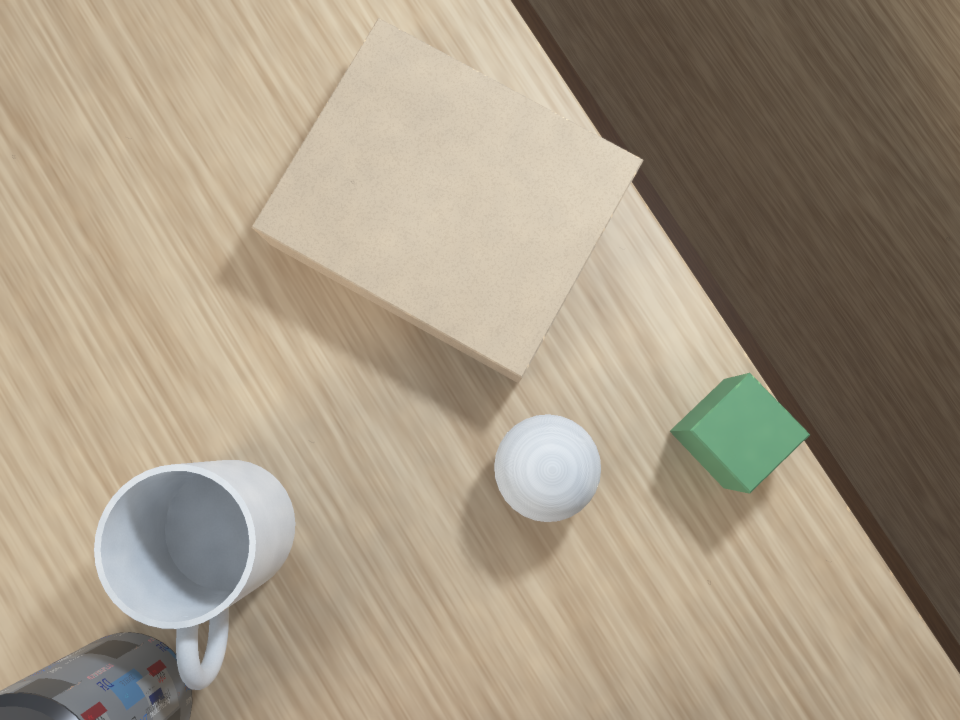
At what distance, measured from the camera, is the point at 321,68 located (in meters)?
0.462

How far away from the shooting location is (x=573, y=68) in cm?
120.1

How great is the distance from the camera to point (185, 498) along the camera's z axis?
0.432 meters

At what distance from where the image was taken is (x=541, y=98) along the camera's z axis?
1.510 feet

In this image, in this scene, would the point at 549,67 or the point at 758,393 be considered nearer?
the point at 758,393

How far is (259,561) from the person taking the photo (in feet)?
1.204

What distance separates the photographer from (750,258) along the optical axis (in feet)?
3.346

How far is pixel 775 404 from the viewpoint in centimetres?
39.7

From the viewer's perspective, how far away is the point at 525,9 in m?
1.210

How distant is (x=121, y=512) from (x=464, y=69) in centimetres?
29.0

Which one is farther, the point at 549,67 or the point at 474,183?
the point at 549,67

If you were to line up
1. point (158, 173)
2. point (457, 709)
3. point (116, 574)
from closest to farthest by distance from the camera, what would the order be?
point (116, 574) → point (457, 709) → point (158, 173)

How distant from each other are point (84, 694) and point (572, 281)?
302mm

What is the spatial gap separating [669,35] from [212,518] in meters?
0.748

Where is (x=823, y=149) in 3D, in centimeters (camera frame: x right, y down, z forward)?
(33.5, -20.5, 74.6)

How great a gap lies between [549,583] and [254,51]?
1.179 ft

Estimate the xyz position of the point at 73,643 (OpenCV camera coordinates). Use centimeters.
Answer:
(-22.7, 15.8, 42.7)
